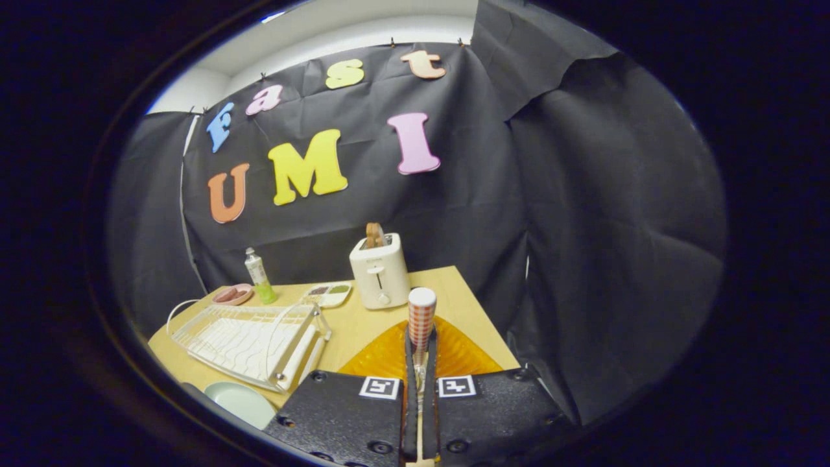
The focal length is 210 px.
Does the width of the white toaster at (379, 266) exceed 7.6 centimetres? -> Yes
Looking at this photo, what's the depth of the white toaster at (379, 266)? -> ~18.3 inches
